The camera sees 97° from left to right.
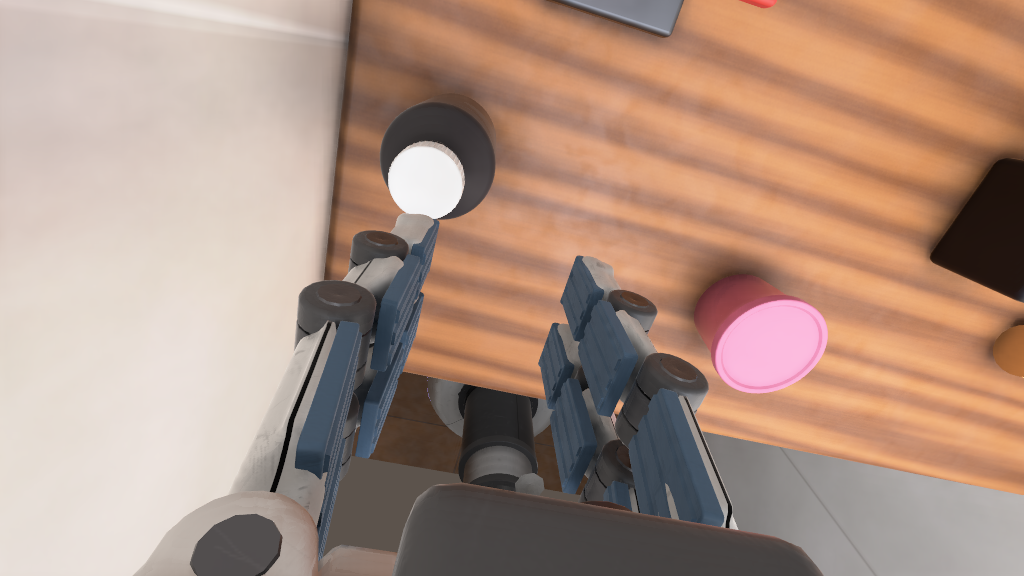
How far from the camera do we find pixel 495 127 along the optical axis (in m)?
0.37

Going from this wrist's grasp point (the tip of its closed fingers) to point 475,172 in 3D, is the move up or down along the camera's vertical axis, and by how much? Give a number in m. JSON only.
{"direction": "up", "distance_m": 0.079}

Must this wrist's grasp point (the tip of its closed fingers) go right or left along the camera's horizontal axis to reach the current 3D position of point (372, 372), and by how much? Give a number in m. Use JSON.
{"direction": "left", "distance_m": 0.030}

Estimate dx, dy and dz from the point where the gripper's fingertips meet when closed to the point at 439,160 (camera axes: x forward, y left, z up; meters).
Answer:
(0.076, 0.029, 0.074)

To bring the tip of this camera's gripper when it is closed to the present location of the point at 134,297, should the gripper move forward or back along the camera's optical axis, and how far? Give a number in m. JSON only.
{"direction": "forward", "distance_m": 0.027}

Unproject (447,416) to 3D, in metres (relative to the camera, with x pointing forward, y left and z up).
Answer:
(1.154, 0.163, -0.324)

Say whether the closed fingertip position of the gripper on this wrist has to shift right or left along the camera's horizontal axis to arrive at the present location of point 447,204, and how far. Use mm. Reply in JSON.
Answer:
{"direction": "left", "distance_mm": 27}

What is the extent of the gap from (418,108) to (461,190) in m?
0.07

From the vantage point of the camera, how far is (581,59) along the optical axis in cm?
35.1

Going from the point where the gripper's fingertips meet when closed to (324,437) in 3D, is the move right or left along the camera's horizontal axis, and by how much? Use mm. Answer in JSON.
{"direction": "left", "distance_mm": 19}

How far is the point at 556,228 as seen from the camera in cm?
40.9

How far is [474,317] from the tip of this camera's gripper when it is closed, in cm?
29.9

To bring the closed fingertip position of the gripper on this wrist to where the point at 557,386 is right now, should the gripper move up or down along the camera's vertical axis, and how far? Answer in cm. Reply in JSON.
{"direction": "down", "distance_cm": 2.1}

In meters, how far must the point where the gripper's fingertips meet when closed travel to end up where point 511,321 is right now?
0.30

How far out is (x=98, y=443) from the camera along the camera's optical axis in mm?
175

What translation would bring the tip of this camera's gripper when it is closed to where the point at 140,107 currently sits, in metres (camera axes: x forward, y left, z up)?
(0.008, 0.121, 0.074)

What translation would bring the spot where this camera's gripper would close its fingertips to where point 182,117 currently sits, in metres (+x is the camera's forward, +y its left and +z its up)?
(0.030, 0.123, 0.079)

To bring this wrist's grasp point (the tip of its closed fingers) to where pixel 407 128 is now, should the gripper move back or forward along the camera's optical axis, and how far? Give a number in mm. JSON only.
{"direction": "forward", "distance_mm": 108}

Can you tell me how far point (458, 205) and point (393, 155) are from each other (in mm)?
46

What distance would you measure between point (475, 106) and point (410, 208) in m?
0.13
